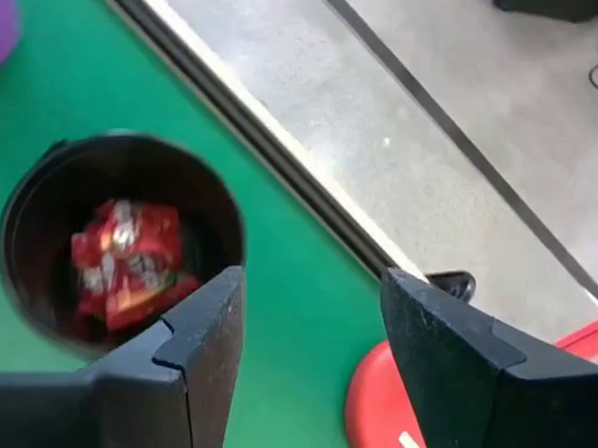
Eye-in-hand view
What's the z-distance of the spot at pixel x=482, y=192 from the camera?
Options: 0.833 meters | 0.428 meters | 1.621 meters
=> 1.621 meters
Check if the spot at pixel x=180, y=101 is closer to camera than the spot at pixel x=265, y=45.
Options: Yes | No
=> Yes
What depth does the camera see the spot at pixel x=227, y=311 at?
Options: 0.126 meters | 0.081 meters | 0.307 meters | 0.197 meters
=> 0.081 meters
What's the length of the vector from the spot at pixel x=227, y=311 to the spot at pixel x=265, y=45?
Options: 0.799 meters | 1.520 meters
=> 1.520 meters
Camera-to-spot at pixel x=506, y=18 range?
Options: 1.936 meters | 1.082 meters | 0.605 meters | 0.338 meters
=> 1.936 meters
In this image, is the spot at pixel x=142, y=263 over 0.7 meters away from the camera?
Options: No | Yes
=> No
